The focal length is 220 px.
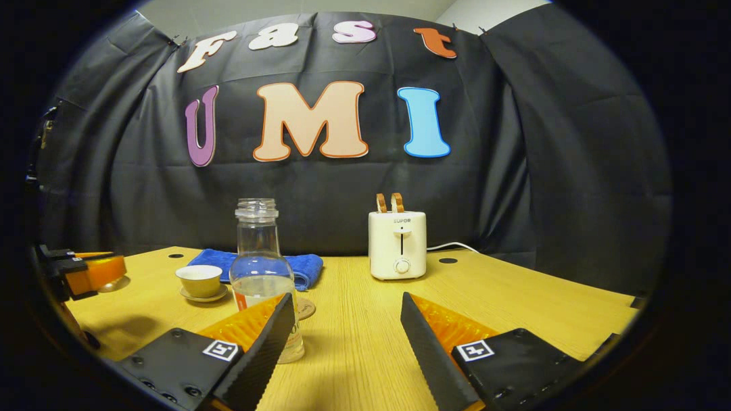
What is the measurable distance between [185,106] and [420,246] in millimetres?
1036

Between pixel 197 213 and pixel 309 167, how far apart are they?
0.483m

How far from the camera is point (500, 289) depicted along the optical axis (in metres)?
0.341

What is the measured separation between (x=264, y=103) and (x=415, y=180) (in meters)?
0.606

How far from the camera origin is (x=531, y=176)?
608mm

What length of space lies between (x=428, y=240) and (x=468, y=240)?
6.20 inches

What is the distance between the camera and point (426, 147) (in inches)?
26.77

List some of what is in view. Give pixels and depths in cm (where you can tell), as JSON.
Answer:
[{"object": "bottle", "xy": [262, 270], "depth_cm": 16.0}, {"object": "wooden table", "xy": [525, 305]}, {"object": "teacup", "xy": [201, 281], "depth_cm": 25.9}, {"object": "white toaster", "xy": [398, 243], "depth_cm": 45.3}]

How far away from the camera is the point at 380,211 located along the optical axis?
0.551m

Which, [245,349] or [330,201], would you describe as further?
[330,201]

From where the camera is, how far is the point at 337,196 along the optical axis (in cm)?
67.2

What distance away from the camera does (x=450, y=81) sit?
0.690 metres

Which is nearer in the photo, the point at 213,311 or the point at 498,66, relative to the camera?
the point at 213,311

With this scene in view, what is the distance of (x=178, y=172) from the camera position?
0.578 m

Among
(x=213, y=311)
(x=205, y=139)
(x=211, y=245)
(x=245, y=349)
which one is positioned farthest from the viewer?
(x=211, y=245)

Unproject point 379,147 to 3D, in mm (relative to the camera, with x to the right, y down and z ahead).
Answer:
(45, -210, 669)

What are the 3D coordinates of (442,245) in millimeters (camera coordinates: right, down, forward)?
(272, 157, 716)

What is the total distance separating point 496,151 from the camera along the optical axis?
670 mm
